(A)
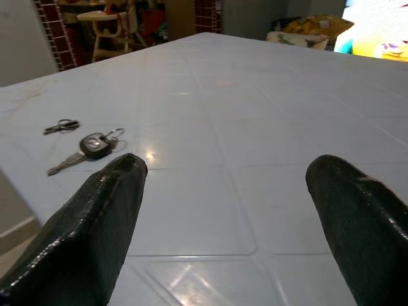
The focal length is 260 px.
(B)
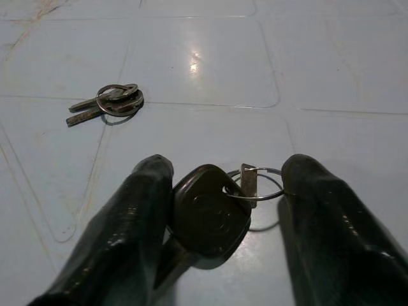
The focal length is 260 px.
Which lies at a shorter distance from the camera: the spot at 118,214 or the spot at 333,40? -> The spot at 118,214, by the look of it.
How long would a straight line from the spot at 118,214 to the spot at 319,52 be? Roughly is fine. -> I'd say 182mm.
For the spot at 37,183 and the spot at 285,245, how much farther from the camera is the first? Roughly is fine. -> 30mm, approximately.
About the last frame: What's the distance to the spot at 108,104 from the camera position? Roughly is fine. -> About 164mm from the camera.
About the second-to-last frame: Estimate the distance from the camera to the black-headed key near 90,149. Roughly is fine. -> Roughly 314mm.
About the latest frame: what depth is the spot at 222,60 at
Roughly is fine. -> The depth is 190mm.
